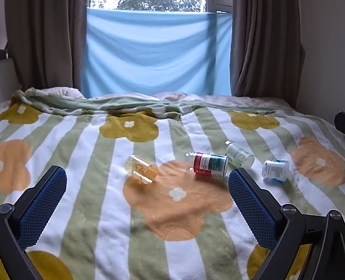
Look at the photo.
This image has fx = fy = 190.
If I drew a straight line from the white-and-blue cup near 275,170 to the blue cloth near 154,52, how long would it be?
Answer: 1.086 m
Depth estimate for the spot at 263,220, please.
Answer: 0.080 m
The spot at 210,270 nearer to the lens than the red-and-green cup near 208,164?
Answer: yep
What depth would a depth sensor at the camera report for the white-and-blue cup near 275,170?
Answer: 0.498 m
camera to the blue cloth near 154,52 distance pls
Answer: 1.226 m
